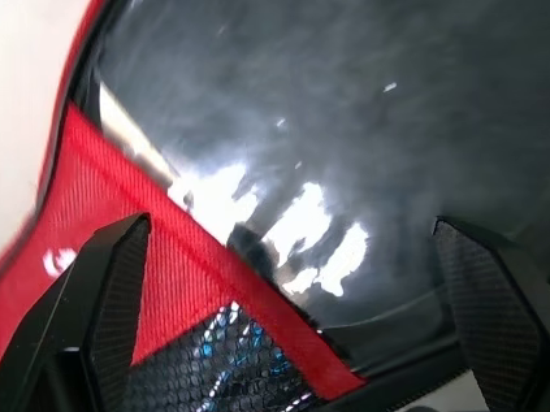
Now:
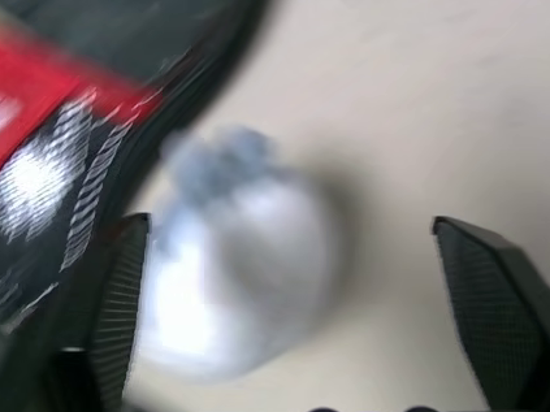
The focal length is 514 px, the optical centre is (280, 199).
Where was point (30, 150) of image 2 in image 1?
hidden
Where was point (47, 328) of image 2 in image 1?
on the gripper
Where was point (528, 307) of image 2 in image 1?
on the gripper
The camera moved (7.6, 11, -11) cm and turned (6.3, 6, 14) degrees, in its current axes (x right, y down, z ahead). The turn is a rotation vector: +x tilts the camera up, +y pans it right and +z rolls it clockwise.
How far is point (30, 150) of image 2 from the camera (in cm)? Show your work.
Same point in image 1: hidden, so can't triangulate
Depth ≈ 29.0 cm
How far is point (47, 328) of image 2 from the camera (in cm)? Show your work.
Same point in image 1: it moves with the camera, so can't triangulate
Depth ≈ 8.3 cm
